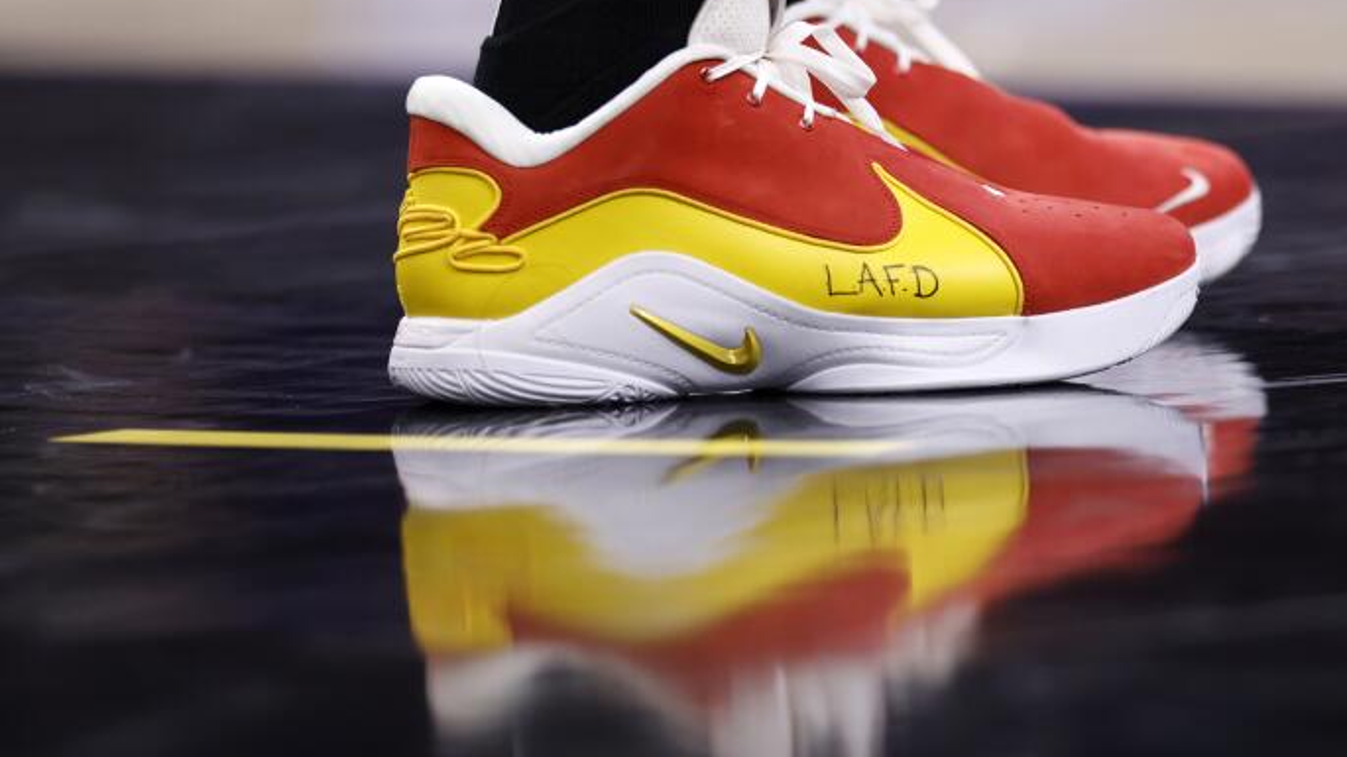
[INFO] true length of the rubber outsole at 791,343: 0.33 m
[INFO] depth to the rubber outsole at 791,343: 1.75 m
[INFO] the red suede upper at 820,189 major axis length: 0.33 m
